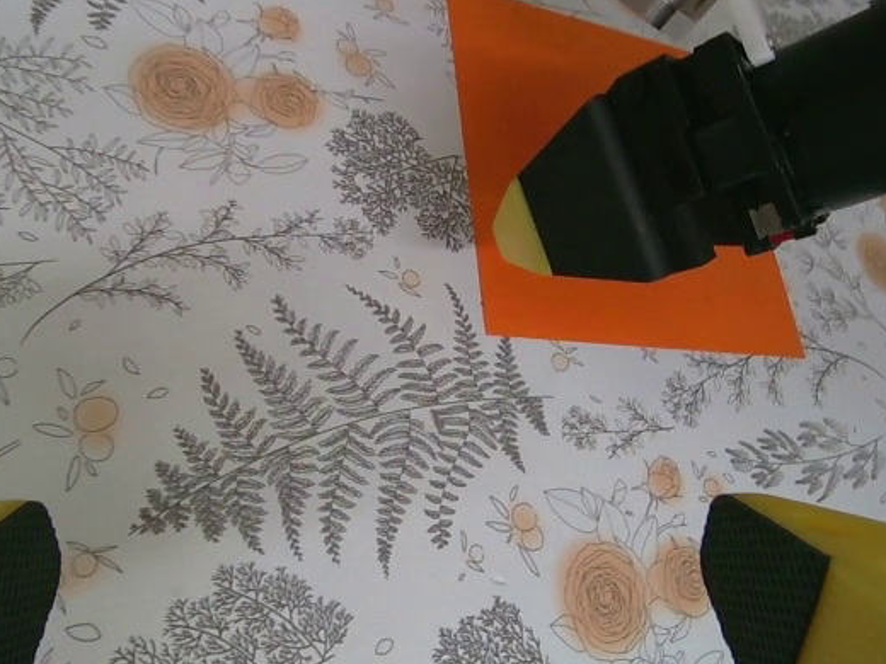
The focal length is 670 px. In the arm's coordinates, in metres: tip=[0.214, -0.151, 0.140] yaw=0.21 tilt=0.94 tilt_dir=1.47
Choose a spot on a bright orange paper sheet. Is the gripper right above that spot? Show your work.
Bright orange paper sheet: pixel (532, 62)
Spot straight below the gripper: (214, 555)
Gap right in the picture ≈ 0.141 m
Gap up in the picture ≈ 0.236 m
Picture right, in the arm's axes = (cos(yaw), sin(yaw)) = (cos(0.21), sin(0.21)) = (0.978, 0.208)
Picture up, in the arm's axes = (-sin(yaw), cos(yaw)) = (-0.208, 0.978)
Move = gap right × picture right + gap up × picture up = 0.141 × (0.978, 0.208) + 0.236 × (-0.208, 0.978) = (0.089, 0.260) m
Goal = tip + move = (0.214, -0.151) + (0.089, 0.260) = (0.303, 0.109) m
Length of the move = √(0.089² + 0.260²) = 0.275 m
Lined up (within 0.02 m)? 0.275 ≥ 0.02, so no
